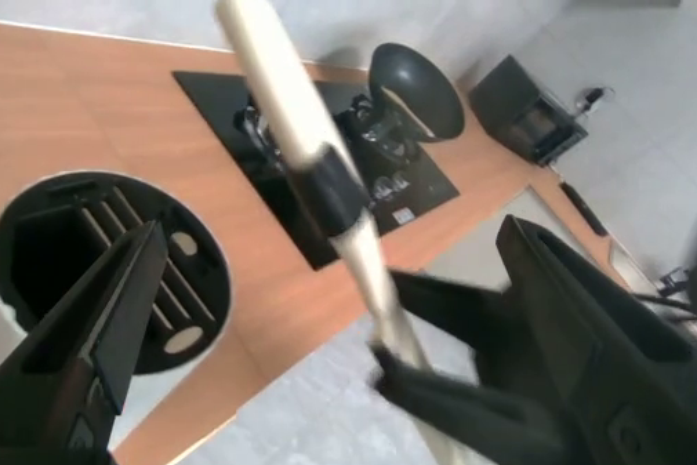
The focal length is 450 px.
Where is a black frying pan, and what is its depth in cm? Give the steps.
Position in the image: (420, 97)
Edges: (371, 58), (459, 133)
Size in pixels = sqrt((459 - 371)**2 + (133 - 58)**2) = 116 px
Actual size ~ 29.0 cm
Depth = focal length * actual size / size in pixels = 450 * 29.0 / 116 = 112.5 cm
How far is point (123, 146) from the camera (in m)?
0.600
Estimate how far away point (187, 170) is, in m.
0.651
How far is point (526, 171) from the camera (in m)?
1.731
